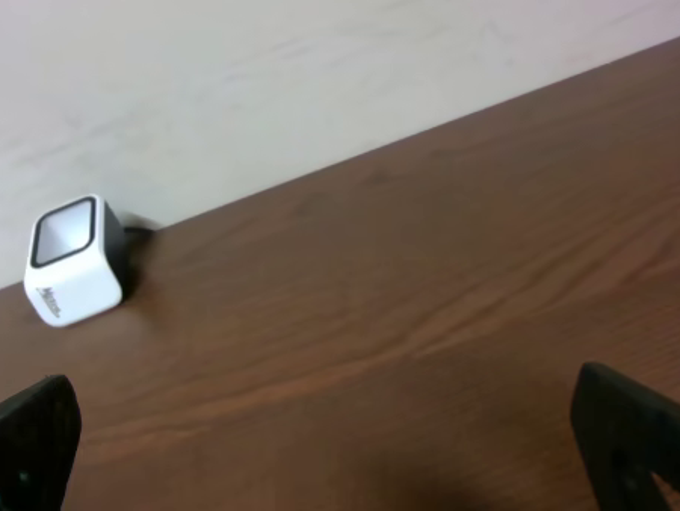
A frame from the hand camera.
How far should the hand move laterally to line up with the scanner at (74, 262)?
(A) left: 23 cm
(B) right: 23 cm
Answer: (A) left: 23 cm
How far ahead along the tool axis is the scanner at (74, 262) from the TCP?
(A) 35 cm
(B) 8 cm
(C) 71 cm
(D) 17 cm
Answer: (A) 35 cm
